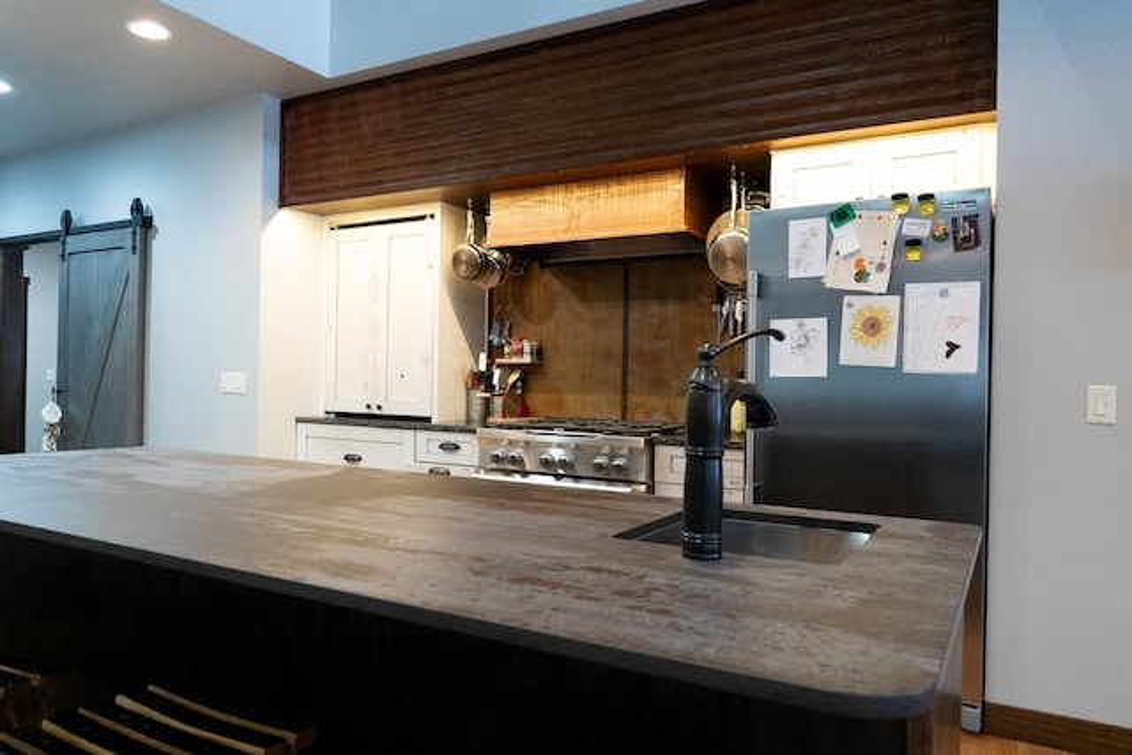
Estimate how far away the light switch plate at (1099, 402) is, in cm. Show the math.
Edges: (1101, 384), (1101, 425)
Actual span ≈ 12.1 cm
Span in pixels = 425 - 384 = 41 px
Focal length ≈ 770 px
Depth = focal length · actual span / span in pixels = 770 · 12.1 / 41 = 227.2 cm
